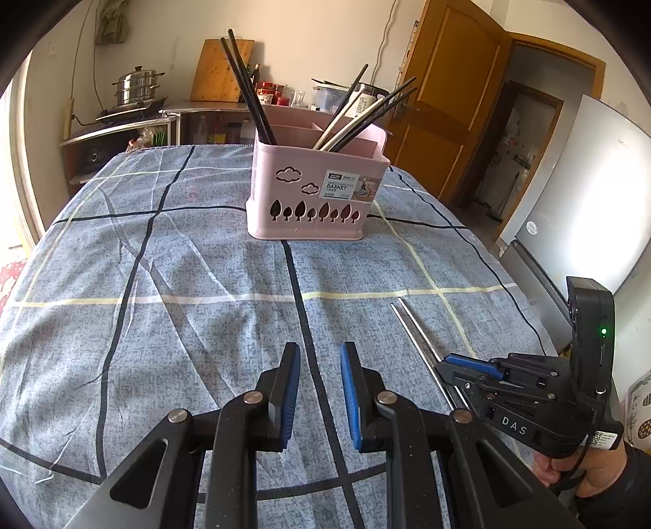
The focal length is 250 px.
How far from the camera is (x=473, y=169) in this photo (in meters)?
2.466

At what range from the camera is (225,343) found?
175 millimetres

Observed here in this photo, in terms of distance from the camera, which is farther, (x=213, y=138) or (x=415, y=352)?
(x=213, y=138)

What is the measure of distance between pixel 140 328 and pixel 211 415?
141 mm

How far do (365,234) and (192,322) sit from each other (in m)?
0.240

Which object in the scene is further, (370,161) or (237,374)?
(370,161)

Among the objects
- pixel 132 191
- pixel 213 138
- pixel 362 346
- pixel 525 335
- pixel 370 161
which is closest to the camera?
pixel 362 346

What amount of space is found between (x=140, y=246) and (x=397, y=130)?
4.931 feet

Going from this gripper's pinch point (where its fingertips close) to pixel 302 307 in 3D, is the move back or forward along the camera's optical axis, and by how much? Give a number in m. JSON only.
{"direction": "forward", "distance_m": 0.088}

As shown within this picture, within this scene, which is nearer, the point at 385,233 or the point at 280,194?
the point at 280,194

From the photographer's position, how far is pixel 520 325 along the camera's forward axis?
10.87 inches

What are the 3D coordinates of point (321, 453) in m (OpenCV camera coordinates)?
(-0.001, 0.109, 0.136)

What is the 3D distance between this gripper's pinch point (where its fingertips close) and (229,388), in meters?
0.077

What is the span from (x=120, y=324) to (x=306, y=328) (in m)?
0.162

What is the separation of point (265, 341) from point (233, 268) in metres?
0.082

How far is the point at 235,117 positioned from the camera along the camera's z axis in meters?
1.170

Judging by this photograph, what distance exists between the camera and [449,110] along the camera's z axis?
3.830ft

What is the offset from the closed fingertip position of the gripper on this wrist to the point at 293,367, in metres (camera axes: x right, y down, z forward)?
(-0.012, -0.001, -0.032)

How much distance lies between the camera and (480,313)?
0.272 m

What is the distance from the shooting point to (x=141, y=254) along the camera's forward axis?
0.211 metres

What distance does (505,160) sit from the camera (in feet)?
8.217

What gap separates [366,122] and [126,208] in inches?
12.73

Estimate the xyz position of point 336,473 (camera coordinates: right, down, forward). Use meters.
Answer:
(0.009, 0.121, 0.128)

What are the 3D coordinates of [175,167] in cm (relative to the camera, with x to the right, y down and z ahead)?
(-27.3, -21.8, 36.8)

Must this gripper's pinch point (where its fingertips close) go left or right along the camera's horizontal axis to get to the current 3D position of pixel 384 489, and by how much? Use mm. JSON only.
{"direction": "right", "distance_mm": 42}

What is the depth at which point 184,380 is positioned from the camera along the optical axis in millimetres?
145

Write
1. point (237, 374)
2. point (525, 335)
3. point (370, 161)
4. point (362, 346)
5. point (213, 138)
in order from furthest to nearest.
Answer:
point (213, 138) > point (525, 335) > point (370, 161) > point (362, 346) > point (237, 374)
